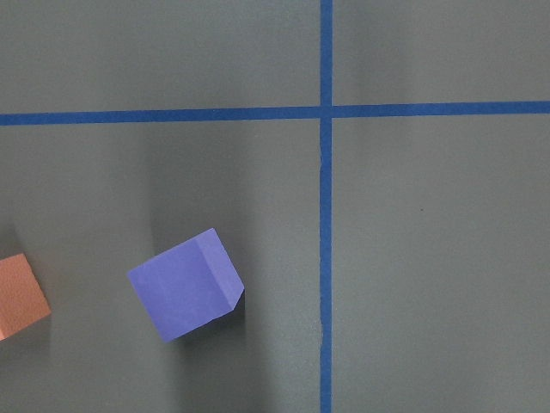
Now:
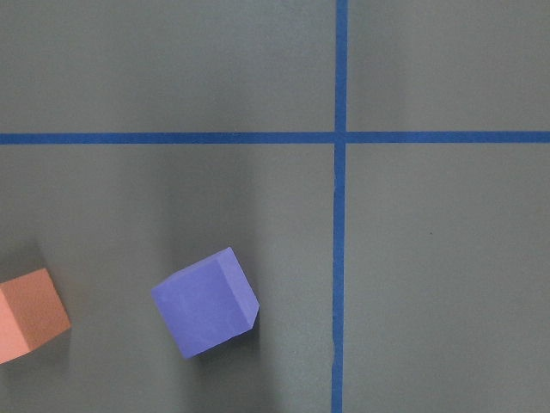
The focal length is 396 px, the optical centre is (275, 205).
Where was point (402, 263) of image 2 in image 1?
[391, 242]
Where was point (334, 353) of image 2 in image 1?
[323, 335]
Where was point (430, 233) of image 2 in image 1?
[420, 210]
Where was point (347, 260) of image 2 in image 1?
[335, 239]
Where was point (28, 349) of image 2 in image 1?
[3, 336]
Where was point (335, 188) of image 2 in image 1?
[321, 164]
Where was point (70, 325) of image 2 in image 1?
[49, 311]
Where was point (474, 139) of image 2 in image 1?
[465, 112]
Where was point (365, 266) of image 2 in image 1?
[353, 245]
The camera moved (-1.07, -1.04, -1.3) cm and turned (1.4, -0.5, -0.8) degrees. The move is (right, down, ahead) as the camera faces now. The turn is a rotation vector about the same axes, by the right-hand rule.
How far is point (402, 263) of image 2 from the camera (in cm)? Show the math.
Match in image 1: (391, 242)
Lens distortion: small
Without the rotation = (391, 242) rotated by (-1.4, 0.5, 0.8) degrees = (394, 254)
Disparity in y = 254 - 263 = -9 px, too small to triangulate
Estimated depth ≈ 36.0 cm
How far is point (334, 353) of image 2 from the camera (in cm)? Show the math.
Match in image 1: (323, 335)
Lens distortion: small
Without the rotation = (323, 335) rotated by (-1.4, 0.5, 0.8) degrees = (325, 347)
Disparity in x = 325 - 334 = -9 px, too small to triangulate
Estimated depth ≈ 36.9 cm
